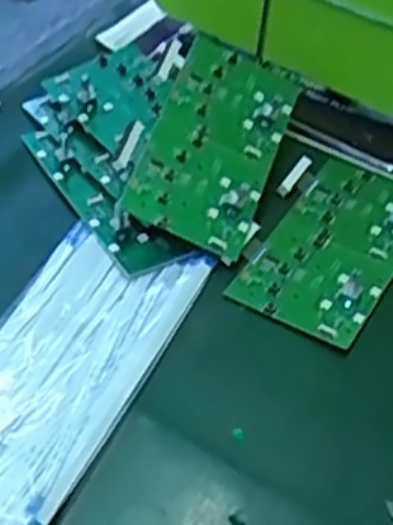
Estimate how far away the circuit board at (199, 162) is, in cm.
57.8
